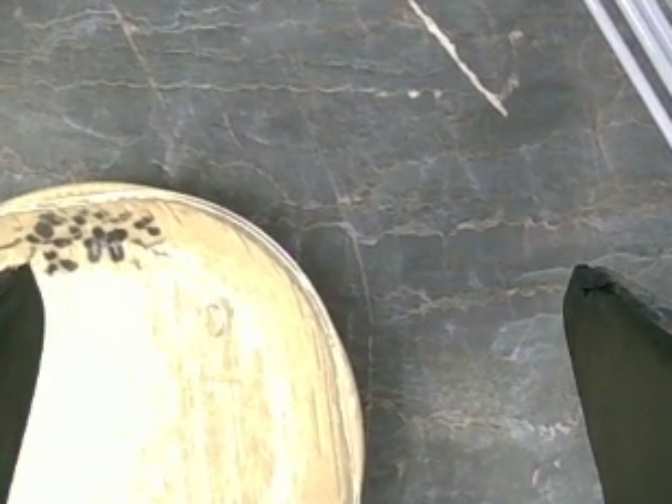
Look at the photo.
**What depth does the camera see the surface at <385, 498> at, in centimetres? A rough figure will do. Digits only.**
29

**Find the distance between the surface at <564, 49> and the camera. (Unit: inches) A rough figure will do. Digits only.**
11

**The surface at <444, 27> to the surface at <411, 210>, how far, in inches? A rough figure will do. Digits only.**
2

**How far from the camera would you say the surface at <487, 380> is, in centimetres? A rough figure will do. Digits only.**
28

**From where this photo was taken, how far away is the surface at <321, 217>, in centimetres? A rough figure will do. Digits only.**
28

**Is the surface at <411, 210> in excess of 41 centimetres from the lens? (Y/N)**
N.

